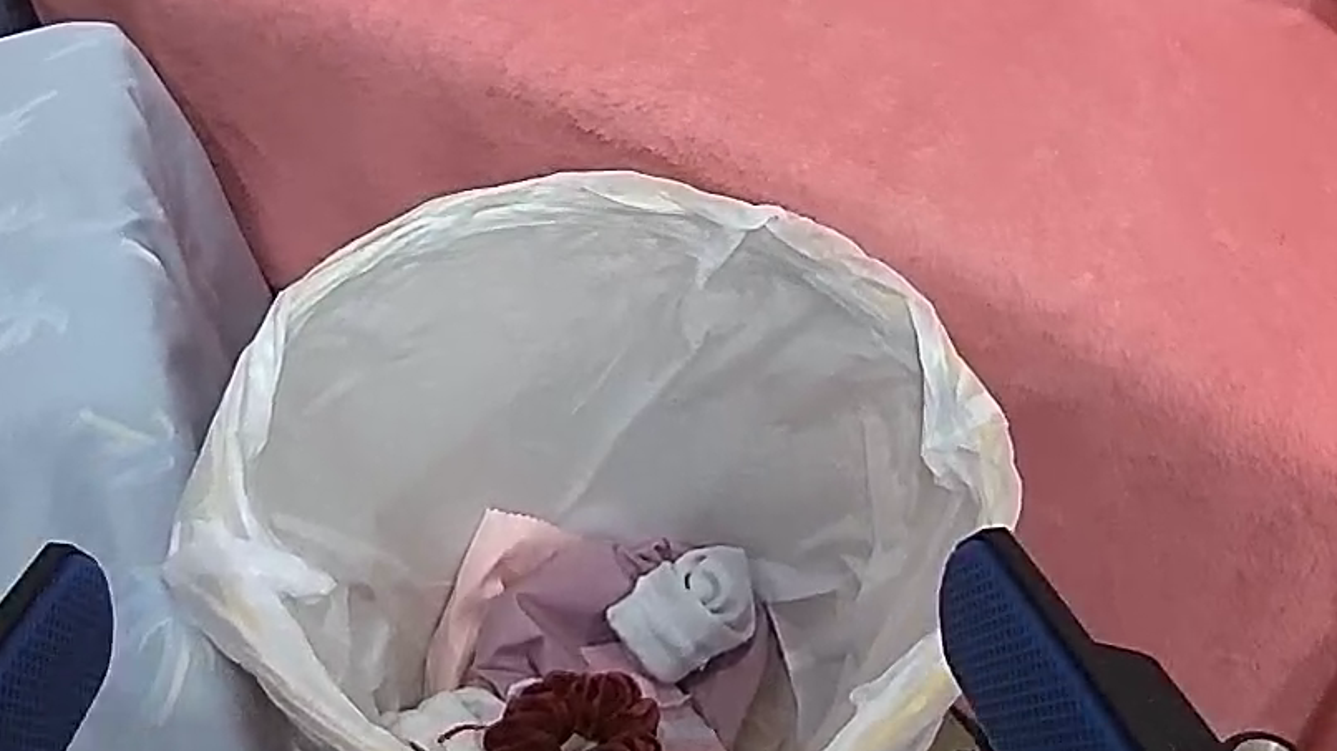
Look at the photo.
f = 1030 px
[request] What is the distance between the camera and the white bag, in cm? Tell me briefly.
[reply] I'd estimate 31.3 centimetres.
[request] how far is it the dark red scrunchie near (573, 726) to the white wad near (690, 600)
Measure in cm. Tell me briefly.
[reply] Looks like 8.1 centimetres.
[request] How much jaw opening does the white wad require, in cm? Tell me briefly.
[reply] It's about 6.3 centimetres across.
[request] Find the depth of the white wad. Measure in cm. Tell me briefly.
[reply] Somewhere near 43.0 centimetres.
